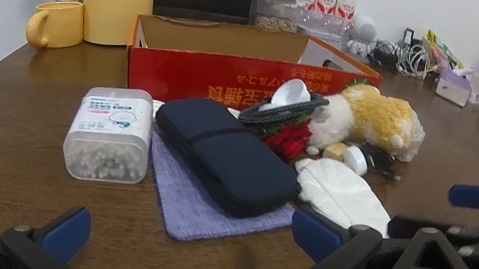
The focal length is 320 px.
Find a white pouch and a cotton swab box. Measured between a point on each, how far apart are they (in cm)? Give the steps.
White pouch: pixel (338, 190), depth ≈ 24.1 cm
Cotton swab box: pixel (108, 140), depth ≈ 22.4 cm
Gap across the image ≈ 18.7 cm
Depth gap = 24.1 - 22.4 = 1.7 cm
Straight-line distance = sqrt(gap across the image^2 + depth gap^2) = sqrt(18.7^2 + 1.7^2) = 18.8 cm
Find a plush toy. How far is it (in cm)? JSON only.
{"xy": [367, 115], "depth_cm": 28.5}
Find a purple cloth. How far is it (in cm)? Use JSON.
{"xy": [189, 212], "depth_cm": 21.2}
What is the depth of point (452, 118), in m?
0.511
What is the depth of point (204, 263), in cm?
18.3
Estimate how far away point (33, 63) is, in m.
0.459
